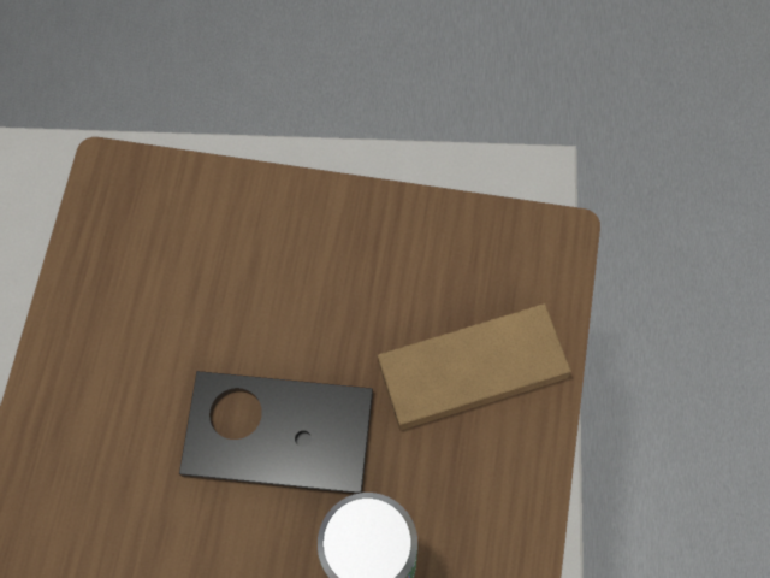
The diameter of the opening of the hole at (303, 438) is 0.4 inches.
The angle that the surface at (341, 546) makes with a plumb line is 90 deg.
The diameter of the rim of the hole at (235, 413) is 1.4 inches.
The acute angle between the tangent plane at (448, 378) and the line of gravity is 90 deg.
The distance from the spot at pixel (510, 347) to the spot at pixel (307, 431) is 5.8 inches.
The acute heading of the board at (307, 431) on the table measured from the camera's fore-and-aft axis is 81 deg.
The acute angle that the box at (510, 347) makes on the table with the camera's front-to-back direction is 76 deg.
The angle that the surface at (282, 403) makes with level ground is 0 deg.
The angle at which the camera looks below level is 71 deg.
